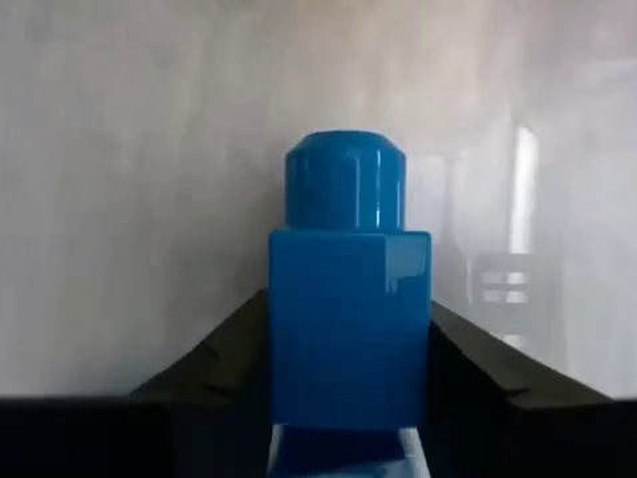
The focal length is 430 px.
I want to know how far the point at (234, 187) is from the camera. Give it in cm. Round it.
12
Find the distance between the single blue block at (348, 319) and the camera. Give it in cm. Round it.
8
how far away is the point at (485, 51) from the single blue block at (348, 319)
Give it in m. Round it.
0.08
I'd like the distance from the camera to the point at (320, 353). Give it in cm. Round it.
8
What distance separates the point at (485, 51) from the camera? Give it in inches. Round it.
4
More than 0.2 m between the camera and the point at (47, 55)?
no
